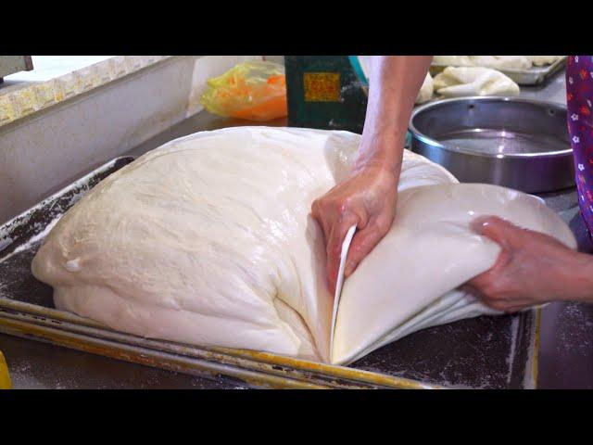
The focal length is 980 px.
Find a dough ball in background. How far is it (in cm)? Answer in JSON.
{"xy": [473, 82], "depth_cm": 200.0}
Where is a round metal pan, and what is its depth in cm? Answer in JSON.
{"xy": [497, 141], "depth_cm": 176.7}
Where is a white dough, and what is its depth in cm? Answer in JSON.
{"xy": [269, 246], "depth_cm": 127.3}
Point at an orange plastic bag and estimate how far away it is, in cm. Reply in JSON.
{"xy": [248, 92], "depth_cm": 192.4}
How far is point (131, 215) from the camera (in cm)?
130.0
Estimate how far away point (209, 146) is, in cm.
137.5
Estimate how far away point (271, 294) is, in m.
1.266
